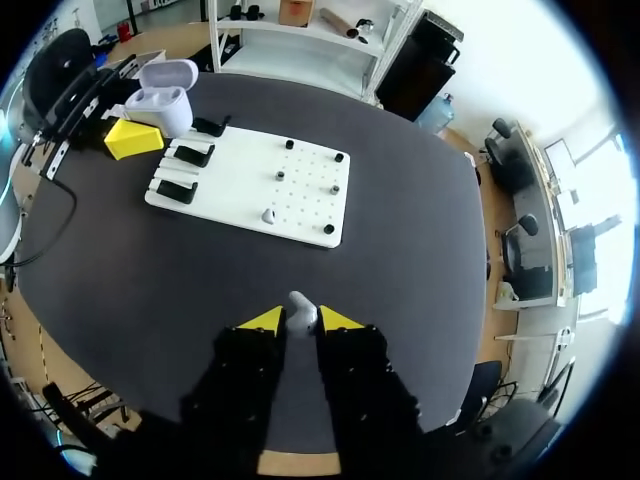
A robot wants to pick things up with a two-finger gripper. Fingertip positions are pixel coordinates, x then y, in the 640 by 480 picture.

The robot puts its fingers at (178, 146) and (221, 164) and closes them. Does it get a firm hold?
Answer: Yes

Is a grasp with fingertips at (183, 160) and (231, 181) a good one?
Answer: No

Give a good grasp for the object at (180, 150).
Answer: [[190, 171], [201, 148]]

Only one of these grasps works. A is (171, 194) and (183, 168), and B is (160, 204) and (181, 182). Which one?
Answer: B

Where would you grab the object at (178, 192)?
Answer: [[176, 211], [187, 183]]

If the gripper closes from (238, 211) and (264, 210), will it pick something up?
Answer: No

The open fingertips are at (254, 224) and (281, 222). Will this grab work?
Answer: Yes

